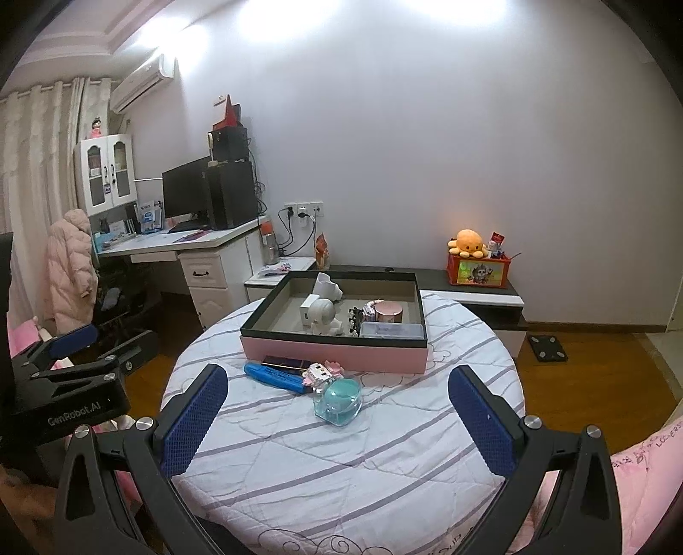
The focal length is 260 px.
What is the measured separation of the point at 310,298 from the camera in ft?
1.64

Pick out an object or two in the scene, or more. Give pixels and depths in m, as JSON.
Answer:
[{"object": "jar", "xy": [337, 399], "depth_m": 0.300}, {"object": "marker", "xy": [275, 376], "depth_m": 0.356}, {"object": "desk", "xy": [299, 470], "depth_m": 0.233}, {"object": "box", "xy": [333, 352], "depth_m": 0.368}, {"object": "toy", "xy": [320, 372], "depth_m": 0.344}]

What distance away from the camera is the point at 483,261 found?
118.5cm

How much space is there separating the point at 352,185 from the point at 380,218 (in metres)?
0.25

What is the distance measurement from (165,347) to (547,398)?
7.952 feet

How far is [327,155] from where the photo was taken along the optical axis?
135.9 cm

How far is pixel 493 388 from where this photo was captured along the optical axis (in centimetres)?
30.1

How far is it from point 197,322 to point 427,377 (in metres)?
1.98

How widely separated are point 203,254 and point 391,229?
1.03 m

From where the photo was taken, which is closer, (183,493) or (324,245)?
(183,493)

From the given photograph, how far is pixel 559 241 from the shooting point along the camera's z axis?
3.843ft

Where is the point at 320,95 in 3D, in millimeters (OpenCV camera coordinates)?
(-89, -1125, 1195)

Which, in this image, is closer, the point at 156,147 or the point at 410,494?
the point at 410,494

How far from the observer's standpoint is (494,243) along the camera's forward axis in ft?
4.19

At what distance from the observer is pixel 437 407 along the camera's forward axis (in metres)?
0.29

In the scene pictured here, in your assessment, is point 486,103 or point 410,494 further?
point 486,103

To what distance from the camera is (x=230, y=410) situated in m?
0.31

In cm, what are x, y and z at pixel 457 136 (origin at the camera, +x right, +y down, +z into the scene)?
(65.0, -83.9, 112.5)
